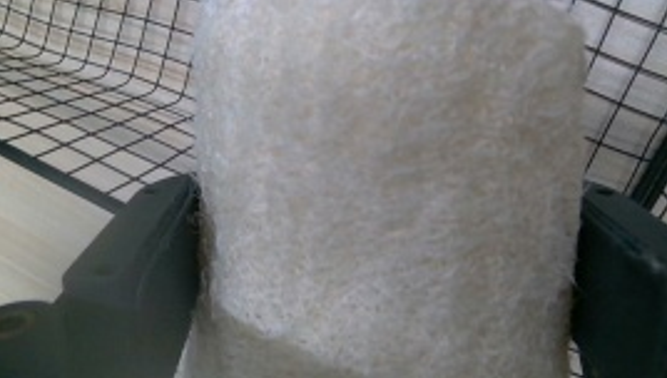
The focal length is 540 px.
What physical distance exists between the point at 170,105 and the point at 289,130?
0.572ft

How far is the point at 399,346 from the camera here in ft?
0.245

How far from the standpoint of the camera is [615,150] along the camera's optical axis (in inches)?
6.96

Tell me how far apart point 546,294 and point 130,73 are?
0.674 feet

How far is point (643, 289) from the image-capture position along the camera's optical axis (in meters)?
0.073

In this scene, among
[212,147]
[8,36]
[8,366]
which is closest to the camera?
[8,366]

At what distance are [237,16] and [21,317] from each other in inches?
1.84

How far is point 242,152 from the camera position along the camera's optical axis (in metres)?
0.075

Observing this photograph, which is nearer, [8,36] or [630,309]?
[630,309]

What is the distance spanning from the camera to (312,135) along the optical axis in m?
0.071

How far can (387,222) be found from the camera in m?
0.072

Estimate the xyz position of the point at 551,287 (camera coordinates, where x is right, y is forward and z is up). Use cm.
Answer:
(3.2, 7.9, -1.4)

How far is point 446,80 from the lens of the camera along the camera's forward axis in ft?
0.222

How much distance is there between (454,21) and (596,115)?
0.133 metres

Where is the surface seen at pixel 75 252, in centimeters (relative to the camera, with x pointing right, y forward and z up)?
(-13.2, 27.3, -3.2)

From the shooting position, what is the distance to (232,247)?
7.8 centimetres

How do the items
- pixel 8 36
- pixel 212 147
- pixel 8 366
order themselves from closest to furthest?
pixel 8 366 → pixel 212 147 → pixel 8 36

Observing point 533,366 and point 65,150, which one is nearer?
point 533,366

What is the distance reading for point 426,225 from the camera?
0.236 feet

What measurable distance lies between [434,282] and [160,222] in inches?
1.61

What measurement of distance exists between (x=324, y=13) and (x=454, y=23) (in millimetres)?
16

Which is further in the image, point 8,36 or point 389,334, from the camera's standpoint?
point 8,36

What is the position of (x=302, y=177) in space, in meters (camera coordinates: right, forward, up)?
(-0.004, 0.072, 0.002)
